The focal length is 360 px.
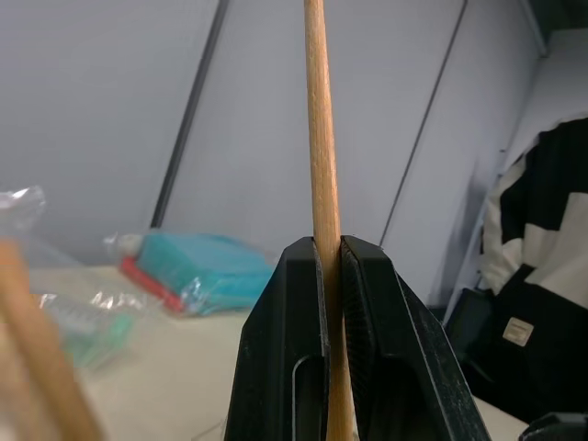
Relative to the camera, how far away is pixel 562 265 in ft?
2.649

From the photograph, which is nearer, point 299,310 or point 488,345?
point 299,310

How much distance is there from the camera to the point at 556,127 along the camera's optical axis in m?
0.888

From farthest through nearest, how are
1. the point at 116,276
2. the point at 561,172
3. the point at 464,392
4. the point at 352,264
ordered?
the point at 561,172 > the point at 116,276 > the point at 352,264 > the point at 464,392

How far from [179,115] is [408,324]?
105.6cm

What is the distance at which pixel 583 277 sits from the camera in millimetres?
782

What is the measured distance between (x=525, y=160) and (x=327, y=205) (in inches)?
40.19

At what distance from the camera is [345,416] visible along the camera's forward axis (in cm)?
8.5

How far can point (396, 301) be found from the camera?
0.066 m

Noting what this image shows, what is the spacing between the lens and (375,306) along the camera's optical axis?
6.5cm

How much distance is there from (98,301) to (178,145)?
29.91 inches

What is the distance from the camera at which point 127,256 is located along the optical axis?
64.9cm

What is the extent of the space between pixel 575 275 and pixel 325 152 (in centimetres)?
93.6

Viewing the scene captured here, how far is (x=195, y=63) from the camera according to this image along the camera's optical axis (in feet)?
3.275

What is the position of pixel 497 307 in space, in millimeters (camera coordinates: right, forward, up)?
(492, 869, -209)

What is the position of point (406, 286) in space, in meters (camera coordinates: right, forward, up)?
(0.022, 0.071, -0.013)

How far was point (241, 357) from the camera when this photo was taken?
0.061 m

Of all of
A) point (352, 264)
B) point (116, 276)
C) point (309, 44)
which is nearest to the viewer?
point (352, 264)

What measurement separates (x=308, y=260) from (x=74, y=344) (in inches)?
14.22

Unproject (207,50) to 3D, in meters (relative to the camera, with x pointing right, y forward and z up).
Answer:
(-0.244, 1.022, 0.482)

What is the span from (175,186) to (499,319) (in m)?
0.936

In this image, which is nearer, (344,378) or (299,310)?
(299,310)

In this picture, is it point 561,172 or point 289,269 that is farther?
point 561,172
